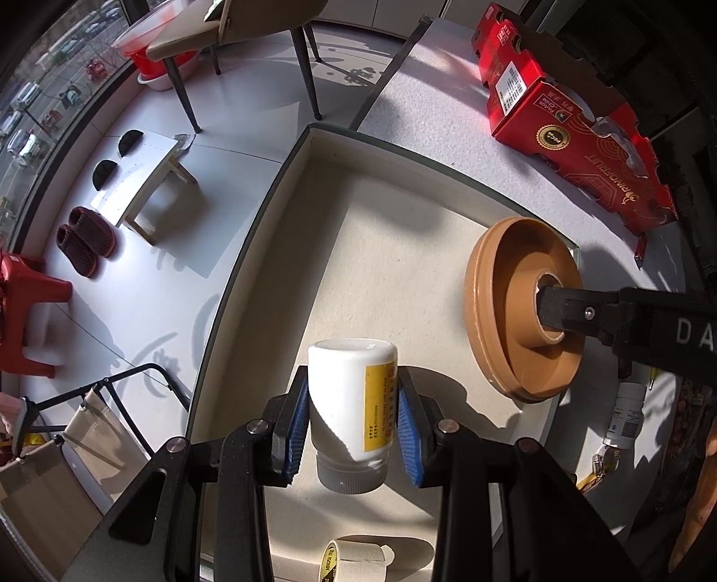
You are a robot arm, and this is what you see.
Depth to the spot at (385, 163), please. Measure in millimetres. Around 154 mm
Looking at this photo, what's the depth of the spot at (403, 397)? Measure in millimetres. Around 96 mm
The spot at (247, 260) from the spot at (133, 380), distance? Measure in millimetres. Around 799 mm
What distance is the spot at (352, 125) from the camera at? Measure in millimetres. Around 182 mm
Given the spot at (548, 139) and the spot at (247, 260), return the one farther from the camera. The spot at (548, 139)
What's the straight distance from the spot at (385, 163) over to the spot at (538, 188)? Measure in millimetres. Around 162 mm
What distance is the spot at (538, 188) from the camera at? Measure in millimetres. Around 198 mm
